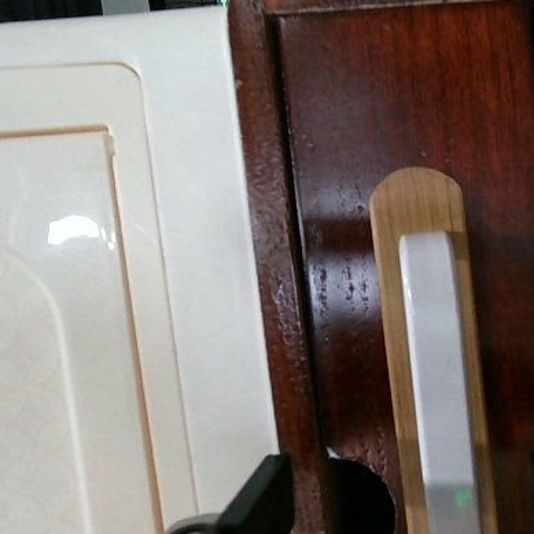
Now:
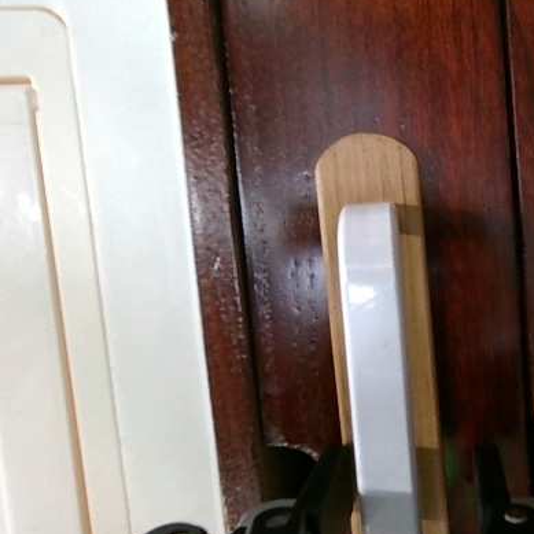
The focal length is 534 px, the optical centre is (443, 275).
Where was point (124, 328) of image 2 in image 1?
[192, 353]
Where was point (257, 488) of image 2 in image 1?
[319, 498]
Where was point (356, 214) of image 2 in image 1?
[416, 244]
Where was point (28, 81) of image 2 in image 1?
[105, 129]
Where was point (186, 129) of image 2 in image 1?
[249, 168]
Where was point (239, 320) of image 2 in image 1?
[300, 343]
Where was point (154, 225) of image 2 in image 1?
[220, 257]
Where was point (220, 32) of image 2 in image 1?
[279, 78]
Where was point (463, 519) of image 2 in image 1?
[510, 522]
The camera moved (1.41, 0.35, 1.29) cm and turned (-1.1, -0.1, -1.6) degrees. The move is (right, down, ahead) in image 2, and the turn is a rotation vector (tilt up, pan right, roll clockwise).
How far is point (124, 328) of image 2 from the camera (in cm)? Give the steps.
In image 1: (192, 353)
Lens distortion: small
With the camera's turn undone = (192, 353) rotated by (1.1, 0.1, 1.6) degrees = (192, 336)
Shift in x = 192 − 124 = 68 px
Pixels from centre = 192 − 443 = -251 px
Depth = (focal length × move right − pixels from centre × move ahead) / shift = (534 × 1.41 − (-251) × 1.29) / 68 = (752.94 − (-323.79)) / 68 = 1076.73 / 68 = 15.8 cm
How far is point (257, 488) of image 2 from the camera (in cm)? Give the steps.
In image 1: (319, 498)
Lens distortion: small
With the camera's turn undone = (319, 498) rotated by (1.1, 0.1, 1.6) degrees = (315, 482)
Shift in x = 315 − 257 = 58 px
Pixels from centre = 315 − 443 = -128 px
Depth = (focal length × move right − pixels from centre × move ahead) / shift = (534 × 1.41 − (-128) × 1.29) / 58 = (752.94 − (-165.12)) / 58 = 918.06 / 58 = 15.8 cm
